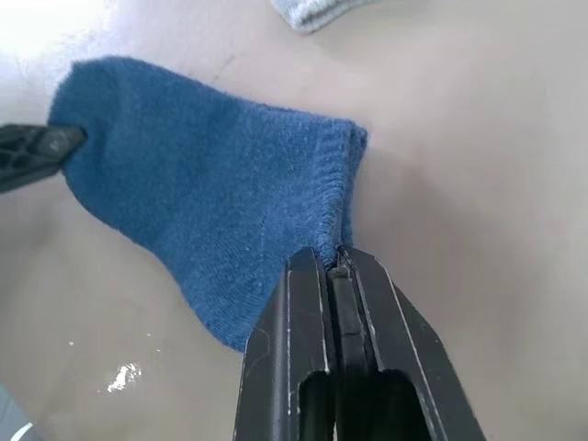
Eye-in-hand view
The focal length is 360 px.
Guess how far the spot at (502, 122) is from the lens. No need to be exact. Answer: 5 inches.
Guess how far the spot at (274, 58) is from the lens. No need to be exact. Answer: 7 inches.
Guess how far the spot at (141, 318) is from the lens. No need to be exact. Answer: 7 inches.
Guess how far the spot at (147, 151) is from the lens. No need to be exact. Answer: 6 inches.
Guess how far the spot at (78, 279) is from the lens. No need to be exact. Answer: 8 inches.
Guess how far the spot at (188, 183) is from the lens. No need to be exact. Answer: 6 inches.
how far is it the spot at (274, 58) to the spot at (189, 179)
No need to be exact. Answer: 3 inches.
